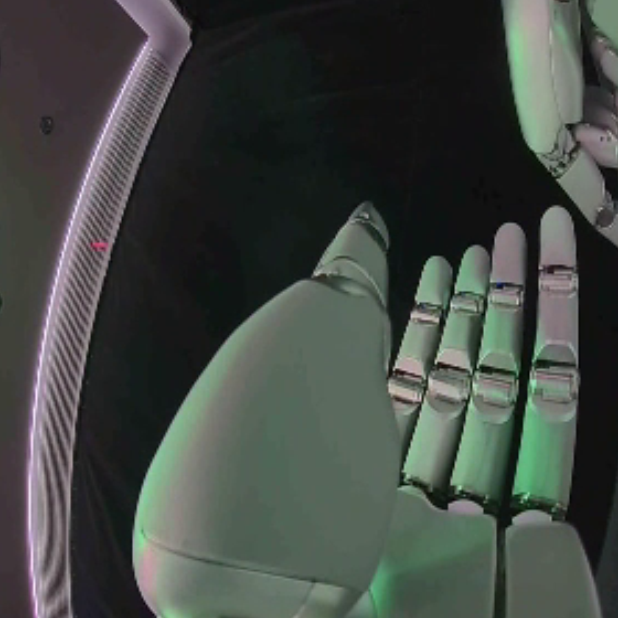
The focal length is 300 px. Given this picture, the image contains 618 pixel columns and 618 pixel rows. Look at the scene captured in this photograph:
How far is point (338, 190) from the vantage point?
693mm

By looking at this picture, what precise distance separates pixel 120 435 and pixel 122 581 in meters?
0.38

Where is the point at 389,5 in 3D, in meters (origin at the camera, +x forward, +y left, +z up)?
(0.792, -0.252, 0.822)

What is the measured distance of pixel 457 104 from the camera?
61.2 cm

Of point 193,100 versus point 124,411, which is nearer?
point 124,411

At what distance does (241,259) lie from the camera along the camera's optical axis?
764mm

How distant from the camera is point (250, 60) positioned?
1014 millimetres

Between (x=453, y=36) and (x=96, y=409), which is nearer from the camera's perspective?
(x=453, y=36)

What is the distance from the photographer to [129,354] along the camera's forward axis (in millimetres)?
880

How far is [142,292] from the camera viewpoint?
92.2 cm

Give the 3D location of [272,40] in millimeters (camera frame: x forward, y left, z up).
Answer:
(993, 158, 831)

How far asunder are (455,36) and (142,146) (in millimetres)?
1263

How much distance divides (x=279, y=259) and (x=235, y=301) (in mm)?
140

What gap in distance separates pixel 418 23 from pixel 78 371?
1.52 m

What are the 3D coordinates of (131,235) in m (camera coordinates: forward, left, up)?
(1.047, 0.690, 0.226)

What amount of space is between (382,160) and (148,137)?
109.4cm

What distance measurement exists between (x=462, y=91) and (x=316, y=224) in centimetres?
46.1

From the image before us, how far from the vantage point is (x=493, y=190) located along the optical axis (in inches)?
20.99

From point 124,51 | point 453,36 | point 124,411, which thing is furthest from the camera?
point 124,51

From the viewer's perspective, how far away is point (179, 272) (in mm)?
859

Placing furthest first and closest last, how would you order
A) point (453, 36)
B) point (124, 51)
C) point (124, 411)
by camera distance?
1. point (124, 51)
2. point (124, 411)
3. point (453, 36)

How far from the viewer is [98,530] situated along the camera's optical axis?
0.78m

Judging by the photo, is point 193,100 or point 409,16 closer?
point 409,16
